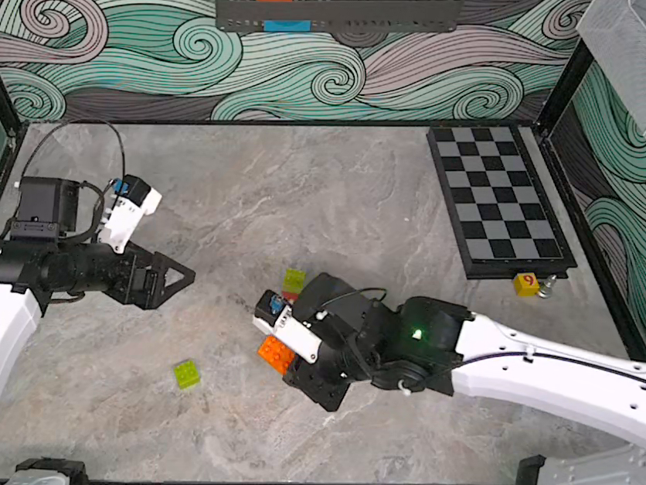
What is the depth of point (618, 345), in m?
0.922
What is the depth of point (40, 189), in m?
0.601
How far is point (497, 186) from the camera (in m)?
1.069
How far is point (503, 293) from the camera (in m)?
0.979
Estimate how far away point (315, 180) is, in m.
1.141
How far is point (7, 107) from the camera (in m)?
1.215
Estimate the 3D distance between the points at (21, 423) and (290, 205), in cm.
58.4
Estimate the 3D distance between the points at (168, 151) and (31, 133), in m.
0.305
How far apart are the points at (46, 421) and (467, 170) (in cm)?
85.8
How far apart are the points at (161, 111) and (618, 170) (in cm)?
91.1
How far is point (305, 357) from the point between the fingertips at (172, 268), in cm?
21.6
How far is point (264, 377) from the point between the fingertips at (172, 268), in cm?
26.2
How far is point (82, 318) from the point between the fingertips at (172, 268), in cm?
28.9
